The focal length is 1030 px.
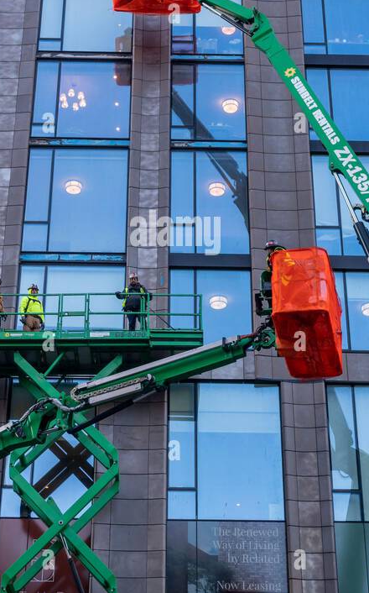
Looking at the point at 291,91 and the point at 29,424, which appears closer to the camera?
the point at 29,424

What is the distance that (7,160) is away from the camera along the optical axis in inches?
1262

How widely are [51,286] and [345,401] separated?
9226 mm

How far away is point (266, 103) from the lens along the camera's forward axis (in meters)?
33.1

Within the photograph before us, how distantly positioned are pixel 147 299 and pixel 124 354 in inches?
74.6

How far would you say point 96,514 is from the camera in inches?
1059

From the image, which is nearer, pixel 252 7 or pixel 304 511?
pixel 304 511

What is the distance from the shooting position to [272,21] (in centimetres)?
3441

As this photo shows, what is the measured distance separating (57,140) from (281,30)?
27.7 ft

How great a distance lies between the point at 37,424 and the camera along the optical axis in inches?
964

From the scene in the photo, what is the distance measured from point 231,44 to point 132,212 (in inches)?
286

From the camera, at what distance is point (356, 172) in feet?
88.7

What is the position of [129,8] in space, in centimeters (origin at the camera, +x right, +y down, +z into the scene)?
(-179, -935, 3324)

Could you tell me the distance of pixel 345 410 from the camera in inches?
1150

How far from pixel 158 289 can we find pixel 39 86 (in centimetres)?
833

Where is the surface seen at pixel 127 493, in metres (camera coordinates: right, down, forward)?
(-1.53, 5.31, 27.89)

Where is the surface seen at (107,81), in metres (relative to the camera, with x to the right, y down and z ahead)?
(-2.52, -7.04, 33.60)

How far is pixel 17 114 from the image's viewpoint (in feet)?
107

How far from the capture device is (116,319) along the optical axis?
30.1 m

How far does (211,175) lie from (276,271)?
37.1ft

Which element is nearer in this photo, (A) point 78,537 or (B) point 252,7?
(A) point 78,537
